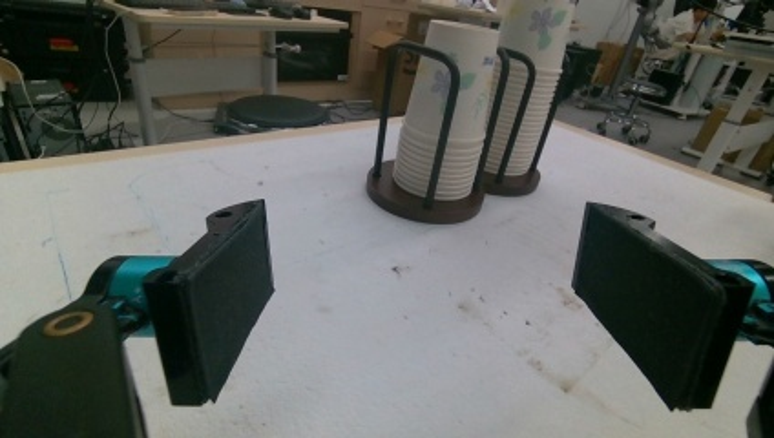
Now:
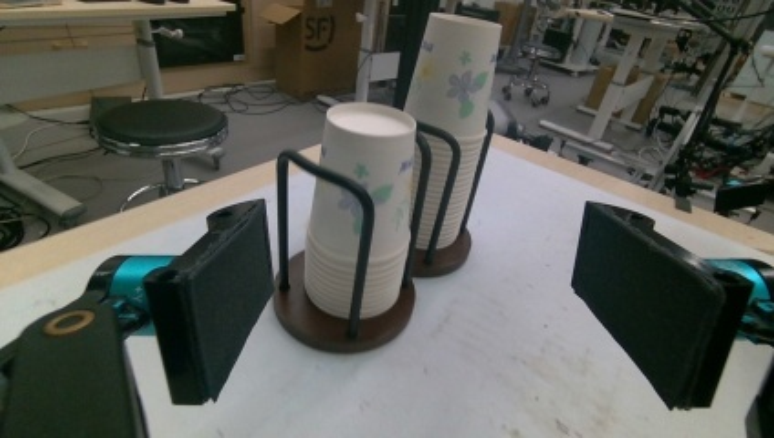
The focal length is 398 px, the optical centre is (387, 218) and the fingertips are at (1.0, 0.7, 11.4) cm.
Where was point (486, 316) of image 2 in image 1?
[546, 224]
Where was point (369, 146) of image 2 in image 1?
[461, 37]
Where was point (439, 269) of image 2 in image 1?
[508, 187]
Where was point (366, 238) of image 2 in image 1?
[448, 116]
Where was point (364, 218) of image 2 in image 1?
[449, 96]
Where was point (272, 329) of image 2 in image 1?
[362, 199]
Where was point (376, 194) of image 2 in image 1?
[462, 80]
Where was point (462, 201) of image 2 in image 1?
[535, 133]
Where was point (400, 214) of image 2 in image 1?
[479, 104]
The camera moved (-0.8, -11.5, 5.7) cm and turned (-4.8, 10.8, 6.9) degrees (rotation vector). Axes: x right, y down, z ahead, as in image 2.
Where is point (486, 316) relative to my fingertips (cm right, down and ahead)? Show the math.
Match in image 1: (546, 224)
Lens distortion: small
Corrected for the turn = (546, 224) rotated by (4.8, -10.8, -6.9) degrees = (462, 177)
Parallax in y = 177 - 316 = -139 px
Pixels from centre = 177 - 218 = -41 px
Depth = (focal length * move down - pixels from centre * move ahead) / parallax = (398 * (-11.5) - (-41) * 5.7) / (-139) = (-4577 - (-233.7)) / (-139) = -4343.3 / (-139) = 31.2 cm
Right of the camera = (x - centre x) * depth / focal length = (486 - 387) * 31.2 / 398 = 7.8 cm
Down from the camera = (y - centre y) * depth / focal length = (316 - 218) * 31.2 / 398 = 7.7 cm
Offset = (right, down, depth) - fingertips = (7.8, 7.7, 31.2) - (1.0, 0.7, 11.4) = (6.8, 7.0, 19.8) cm
Would the fingertips close on that exact spot? no
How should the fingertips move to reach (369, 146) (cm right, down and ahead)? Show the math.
Match in image 1: (461, 37)
Lens distortion: small
Corrected for the turn = (461, 37) rotated by (4.8, -10.8, -6.9) degrees = (362, -6)
Parallax in y = -6 - 146 = -152 px
Pixels from centre = -6 - 218 = -224 px
Depth = (focal length * move down - pixels from centre * move ahead) / parallax = (398 * (-11.5) - (-224) * 5.7) / (-152) = (-4577 - (-1276.8)) / (-152) = -3300.2 / (-152) = 21.7 cm
Right of the camera = (x - centre x) * depth / focal length = (369 - 387) * 21.7 / 398 = -1.0 cm
Down from the camera = (y - centre y) * depth / focal length = (146 - 218) * 21.7 / 398 = -3.9 cm
Offset = (right, down, depth) - fingertips = (-1.0, -3.9, 21.7) - (1.0, 0.7, 11.4) = (-2.0, -4.6, 10.3) cm
Would the fingertips close on that exact spot? no
